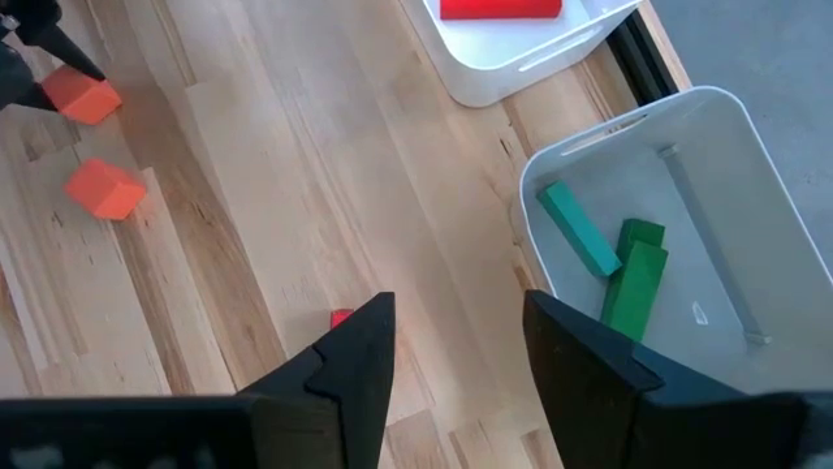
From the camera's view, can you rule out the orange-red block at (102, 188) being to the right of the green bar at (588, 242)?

Yes

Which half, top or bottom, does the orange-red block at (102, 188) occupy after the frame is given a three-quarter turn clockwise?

Bottom

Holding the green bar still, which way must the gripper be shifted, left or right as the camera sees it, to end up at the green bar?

Right

